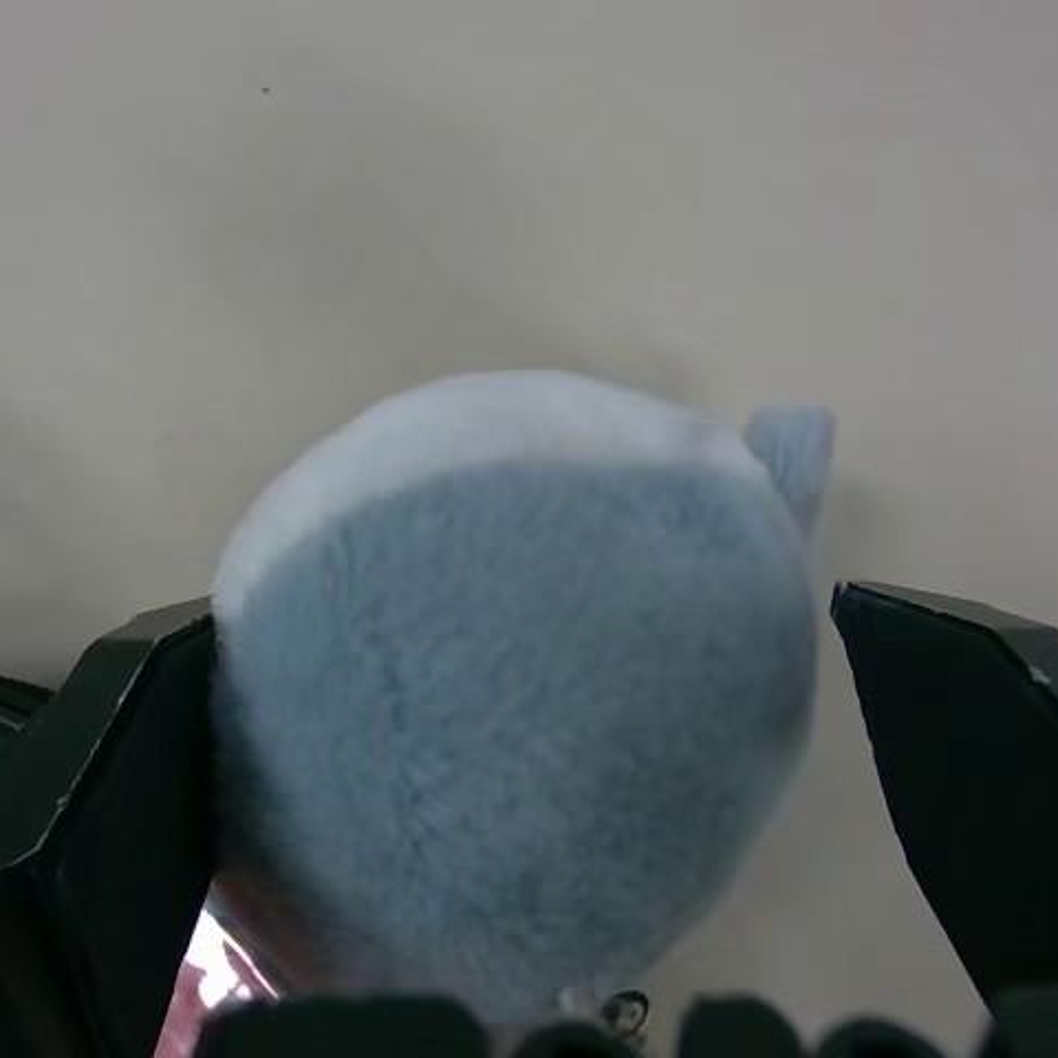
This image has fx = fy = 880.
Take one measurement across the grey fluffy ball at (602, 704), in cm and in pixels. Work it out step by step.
Physical span ≈ 5.8 cm
Edges: (217, 675), (810, 720)
Span in the image = √((810 − 217)² + (720 − 675)²) = 595 px
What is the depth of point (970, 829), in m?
0.076
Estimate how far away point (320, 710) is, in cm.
7.8
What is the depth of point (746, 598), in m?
0.083
